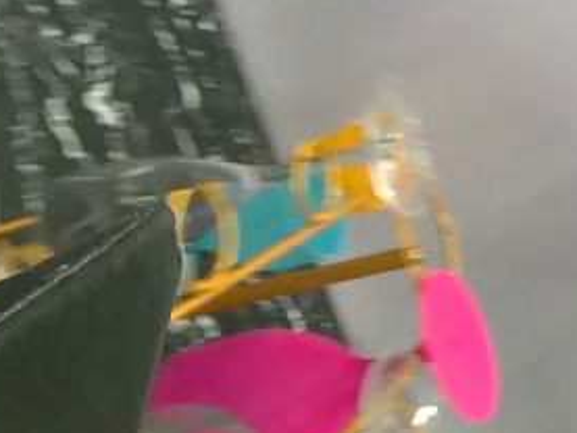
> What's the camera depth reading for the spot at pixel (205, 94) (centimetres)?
~86.6 cm
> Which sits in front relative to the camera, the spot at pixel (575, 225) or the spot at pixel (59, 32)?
The spot at pixel (59, 32)
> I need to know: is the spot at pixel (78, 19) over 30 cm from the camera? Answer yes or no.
Yes
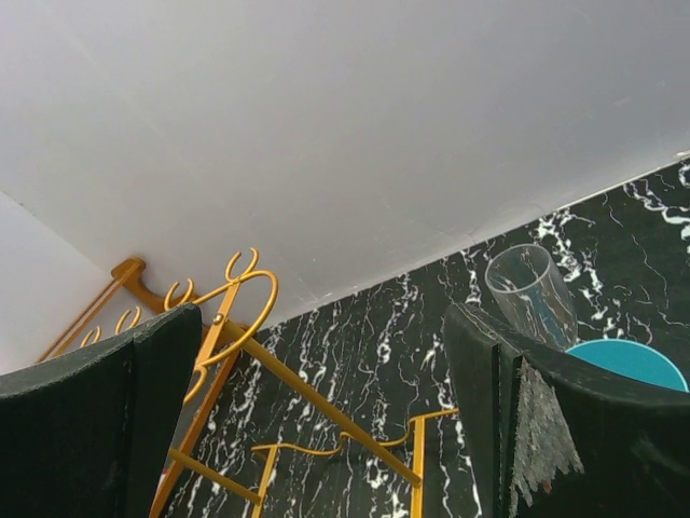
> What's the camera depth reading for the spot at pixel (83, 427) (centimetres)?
~7.9 cm
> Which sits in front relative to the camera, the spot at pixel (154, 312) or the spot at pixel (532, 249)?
The spot at pixel (532, 249)
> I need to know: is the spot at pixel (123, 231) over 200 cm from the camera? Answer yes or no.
No
